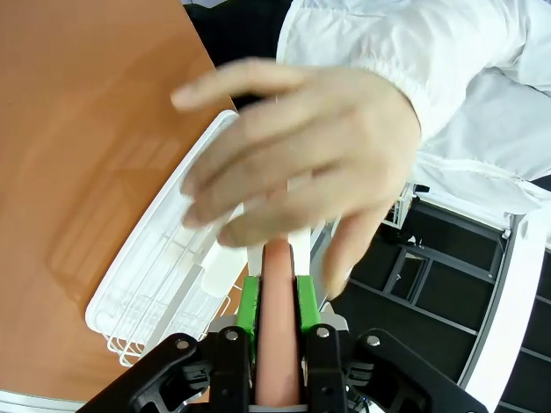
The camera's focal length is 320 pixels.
> In this photo, does the pink handle at 277,347 lie less than 0.06 m from the point the shot was taken from?
Options: No | Yes
No
> Find the depth of the point at 463,369.
Options: 9.09 m | 5.84 m | 2.40 m | 3.74 m
3.74 m
> How much distance separates the camera from the point at 494,343?
Options: 3.70 m | 5.94 m
3.70 m
> Straight-line distance, the point at 454,228 to the pink handle at 277,347?
Options: 5.78 m | 2.53 m | 3.82 m
5.78 m
> depth of the point at 126,354
Options: 0.80 m | 0.48 m
0.48 m
